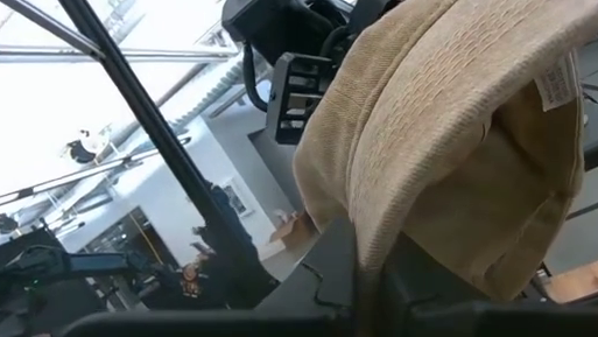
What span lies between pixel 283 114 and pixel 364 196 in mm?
145

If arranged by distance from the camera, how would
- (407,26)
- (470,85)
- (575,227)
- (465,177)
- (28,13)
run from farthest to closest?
(575,227) → (28,13) → (465,177) → (407,26) → (470,85)

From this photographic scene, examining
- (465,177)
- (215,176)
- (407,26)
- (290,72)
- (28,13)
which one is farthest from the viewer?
(215,176)

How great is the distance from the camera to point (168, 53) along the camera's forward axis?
3723 mm

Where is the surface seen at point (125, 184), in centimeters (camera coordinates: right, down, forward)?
(-218.1, 20.6, 487.9)

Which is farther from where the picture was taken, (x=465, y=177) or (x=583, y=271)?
(x=583, y=271)

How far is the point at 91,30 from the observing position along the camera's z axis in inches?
27.30

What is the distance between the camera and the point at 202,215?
710 mm

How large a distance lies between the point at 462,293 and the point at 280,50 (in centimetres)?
27.5

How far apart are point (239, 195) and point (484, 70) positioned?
5.34 meters

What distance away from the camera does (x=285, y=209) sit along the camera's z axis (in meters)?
5.52

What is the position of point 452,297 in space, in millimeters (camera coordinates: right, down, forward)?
(25, 21, 61)

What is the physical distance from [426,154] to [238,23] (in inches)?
9.83

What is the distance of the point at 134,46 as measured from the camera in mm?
3396

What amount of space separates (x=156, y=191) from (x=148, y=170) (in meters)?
0.29

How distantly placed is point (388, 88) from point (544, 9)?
3.7cm

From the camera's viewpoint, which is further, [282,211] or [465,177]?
[282,211]

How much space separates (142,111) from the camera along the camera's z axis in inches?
27.59

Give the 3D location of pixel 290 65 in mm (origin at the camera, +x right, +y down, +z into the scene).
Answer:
(-4, -60, 221)

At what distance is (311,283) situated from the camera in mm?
66

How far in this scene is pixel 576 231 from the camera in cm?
222.2

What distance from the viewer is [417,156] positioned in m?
0.08

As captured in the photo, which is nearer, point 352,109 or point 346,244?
point 346,244
